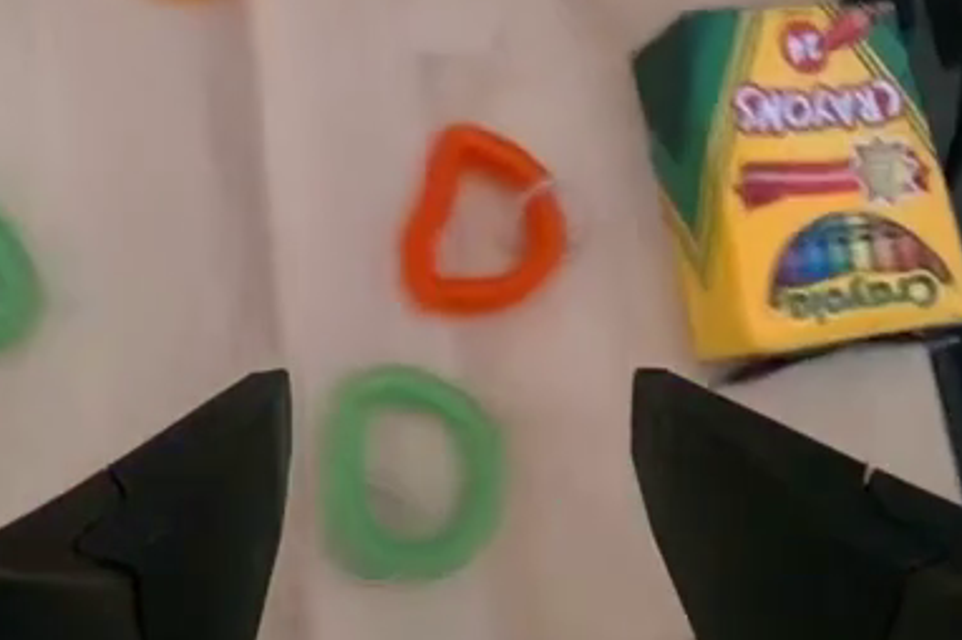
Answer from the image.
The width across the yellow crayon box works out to 7.7 centimeters.
